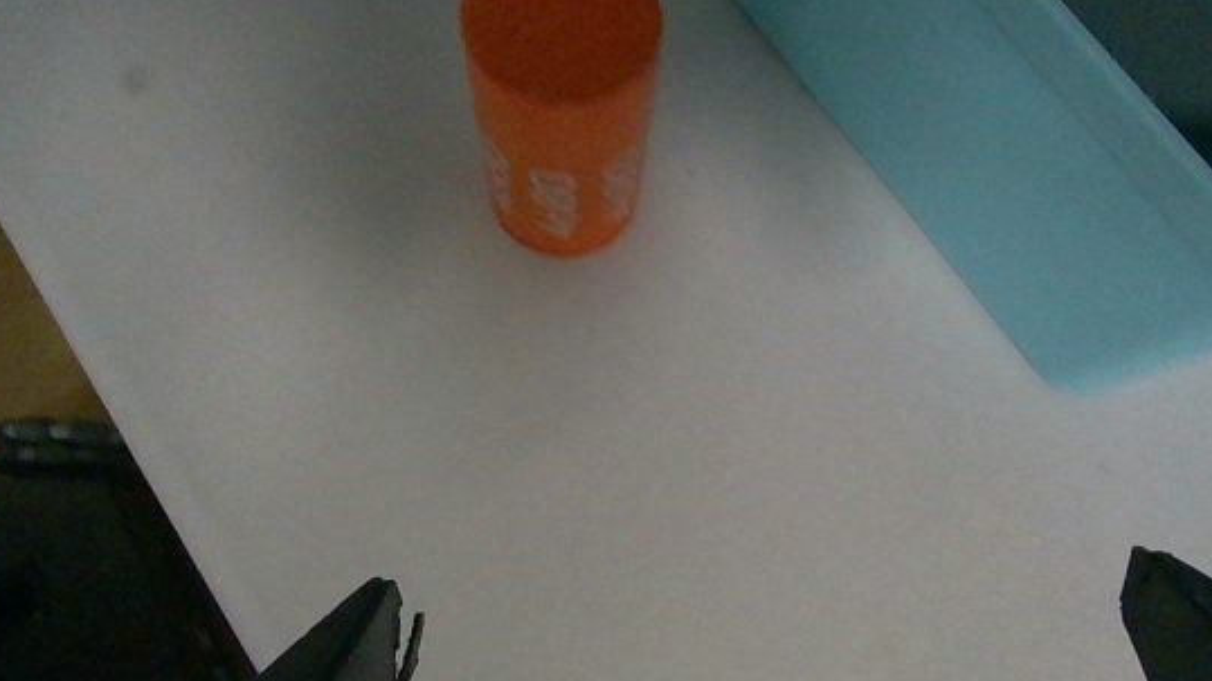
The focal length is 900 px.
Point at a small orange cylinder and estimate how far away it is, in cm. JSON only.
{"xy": [561, 16], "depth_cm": 20.5}
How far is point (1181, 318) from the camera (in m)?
0.208
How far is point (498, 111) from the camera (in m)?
0.208
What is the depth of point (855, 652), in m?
0.256
